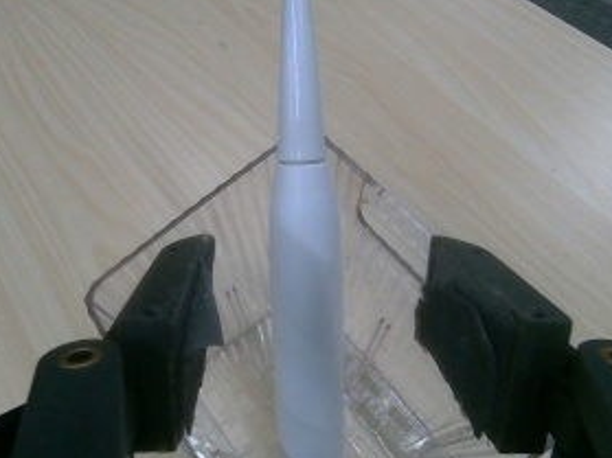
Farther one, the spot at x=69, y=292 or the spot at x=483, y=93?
The spot at x=483, y=93.
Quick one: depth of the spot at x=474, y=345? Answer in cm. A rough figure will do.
8 centimeters.
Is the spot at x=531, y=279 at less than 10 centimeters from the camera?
No.
